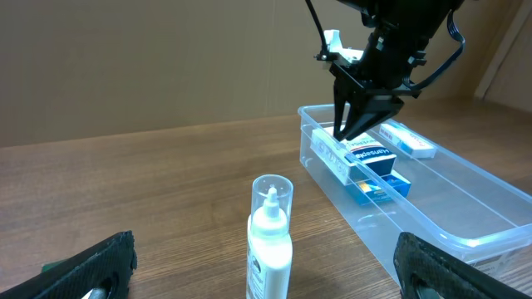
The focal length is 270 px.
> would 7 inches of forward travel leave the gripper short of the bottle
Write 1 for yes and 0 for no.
0
